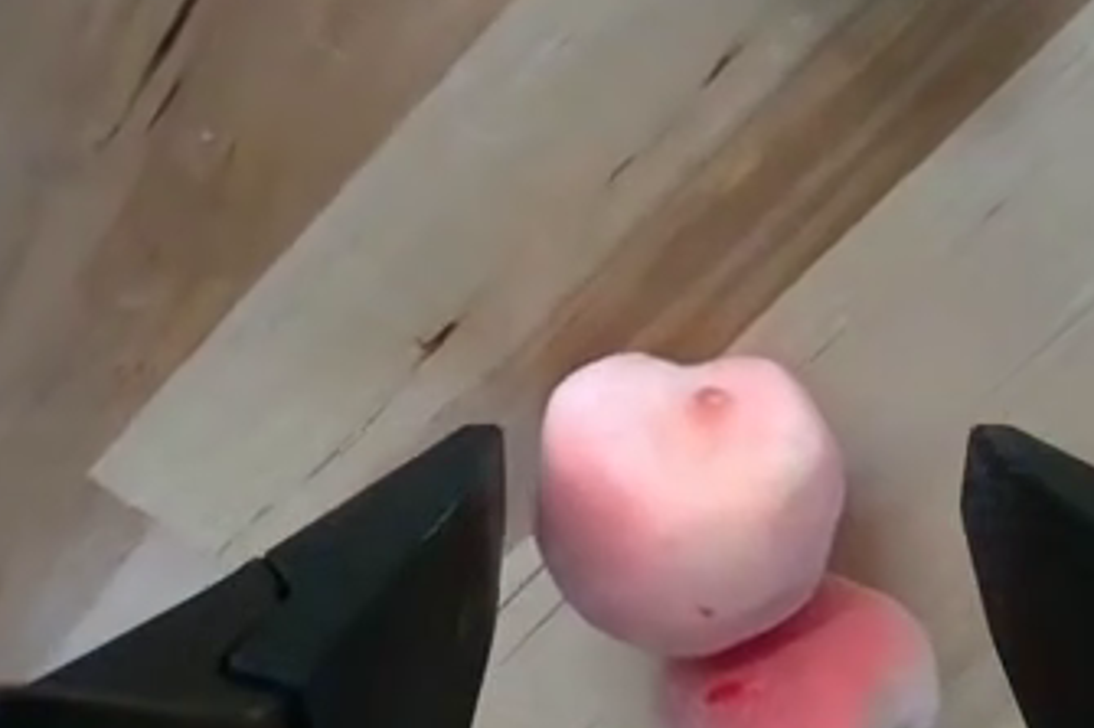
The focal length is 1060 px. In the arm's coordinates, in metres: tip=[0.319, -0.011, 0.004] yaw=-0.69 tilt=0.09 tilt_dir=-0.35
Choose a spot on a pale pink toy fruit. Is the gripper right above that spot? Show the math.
Pale pink toy fruit: at (693, 461)
Where the gripper would land: (757, 480)
Error right in the image ≈ -0.007 m
Error up in the image ≈ 0.006 m
Image right, in the arm's axes = (cos(yaw), sin(yaw)) = (cos(-0.69), sin(-0.69)) = (0.771, -0.637)
Image up, in the arm's axes = (-sin(yaw), cos(yaw)) = (0.637, 0.771)
Move = error right × image right + error up × image up = -0.007 × (0.771, -0.637) + 0.006 × (0.637, 0.771) = (-0.002, 0.009) m
Goal = tip + move = (0.319, -0.011) + (-0.002, 0.009) = (0.317, -0.002) m
Distance to move = √((-0.002)² + 0.009²) = 0.009 m
Lined up (within 0.02 m)? 0.009 < 0.02, so yes
